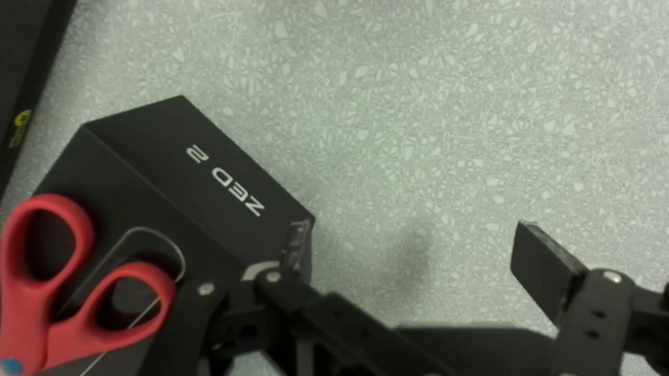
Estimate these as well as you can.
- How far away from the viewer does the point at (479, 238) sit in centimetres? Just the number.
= 21.7
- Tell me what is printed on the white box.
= The box is actually black, and it has ZED 2 printed on it.
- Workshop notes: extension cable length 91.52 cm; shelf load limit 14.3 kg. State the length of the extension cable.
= 91.52 cm
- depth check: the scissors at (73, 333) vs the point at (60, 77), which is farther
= point at (60, 77)
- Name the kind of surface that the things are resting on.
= They are on a light grey-green, speckled surface.
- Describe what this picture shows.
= A black gripper's open jaws are above a pale speckled surface, next to a black box labelled ZED 2 and a pair of scissors with red handles.
